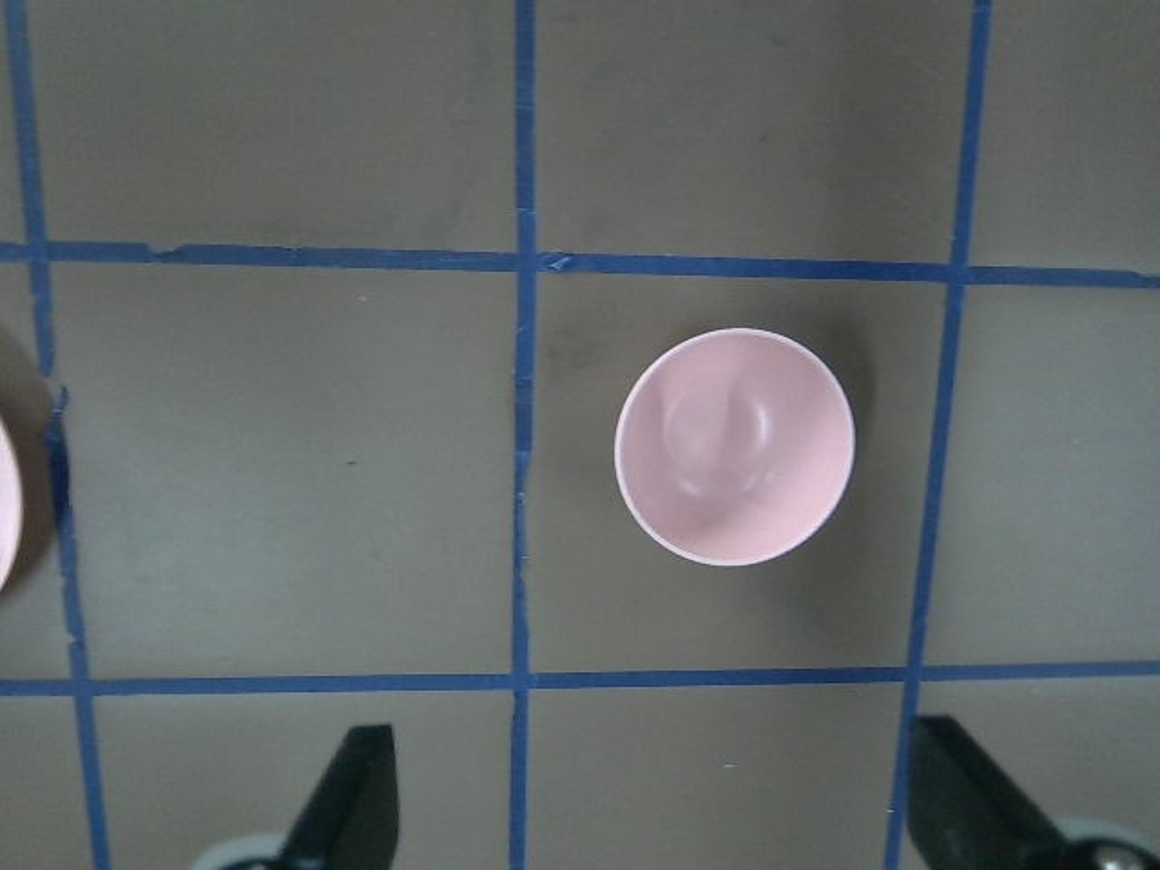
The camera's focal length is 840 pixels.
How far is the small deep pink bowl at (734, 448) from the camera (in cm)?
41.8
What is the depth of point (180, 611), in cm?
45.8
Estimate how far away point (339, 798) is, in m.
0.120
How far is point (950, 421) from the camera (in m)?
0.474
